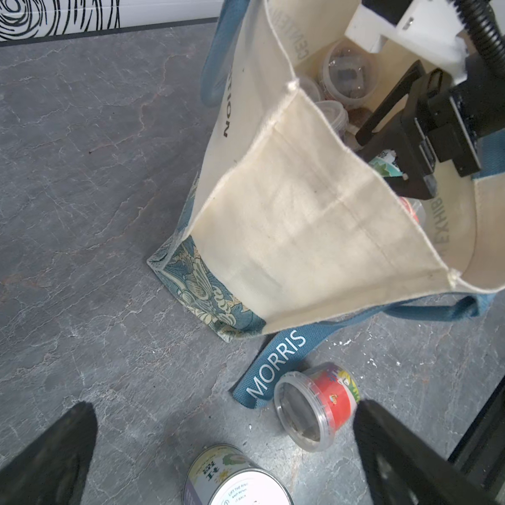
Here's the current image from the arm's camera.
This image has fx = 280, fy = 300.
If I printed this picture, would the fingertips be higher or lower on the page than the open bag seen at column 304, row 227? Lower.
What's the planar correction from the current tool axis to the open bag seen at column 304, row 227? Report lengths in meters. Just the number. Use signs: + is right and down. (0.046, -0.027)
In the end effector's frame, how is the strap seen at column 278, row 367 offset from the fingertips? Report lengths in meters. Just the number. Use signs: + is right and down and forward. (0.062, 0.167, 0.174)
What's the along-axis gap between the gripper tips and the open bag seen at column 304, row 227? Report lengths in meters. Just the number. 0.091
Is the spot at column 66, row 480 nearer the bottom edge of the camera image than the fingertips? Yes.
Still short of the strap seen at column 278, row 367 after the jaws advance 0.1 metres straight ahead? Yes.
